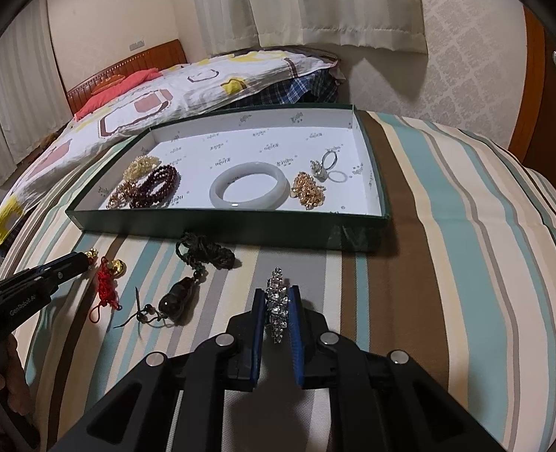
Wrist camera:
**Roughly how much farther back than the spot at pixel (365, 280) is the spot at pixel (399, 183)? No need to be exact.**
59 mm.

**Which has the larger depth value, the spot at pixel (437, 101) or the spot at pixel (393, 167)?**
The spot at pixel (437, 101).

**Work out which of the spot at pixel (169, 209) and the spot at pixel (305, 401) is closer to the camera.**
The spot at pixel (305, 401).

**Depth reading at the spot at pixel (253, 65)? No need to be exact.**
701 mm.

